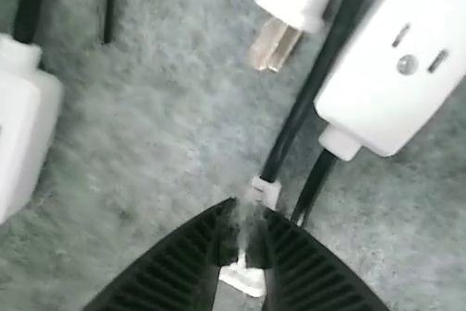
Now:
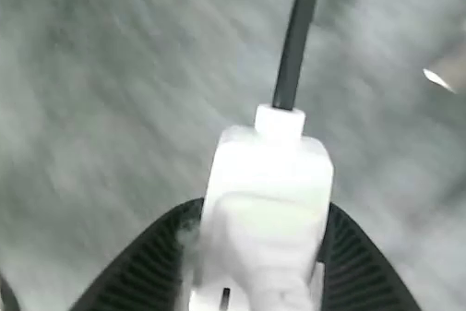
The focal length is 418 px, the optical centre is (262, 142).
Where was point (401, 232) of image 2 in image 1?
hidden
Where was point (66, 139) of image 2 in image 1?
out of view
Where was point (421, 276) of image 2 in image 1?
hidden
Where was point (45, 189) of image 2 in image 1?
out of view
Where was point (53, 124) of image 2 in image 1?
out of view
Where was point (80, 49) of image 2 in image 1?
out of view
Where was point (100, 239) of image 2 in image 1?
out of view
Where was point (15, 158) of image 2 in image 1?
out of view
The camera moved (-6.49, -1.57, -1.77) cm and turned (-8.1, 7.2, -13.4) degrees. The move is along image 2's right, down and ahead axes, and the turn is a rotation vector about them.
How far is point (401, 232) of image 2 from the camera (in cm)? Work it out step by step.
Match in image 1: hidden, so can't triangulate
Estimated depth ≈ 18.7 cm
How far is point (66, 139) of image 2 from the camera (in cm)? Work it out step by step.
Match in image 1: out of view, so can't triangulate
Estimated depth ≈ 17.2 cm
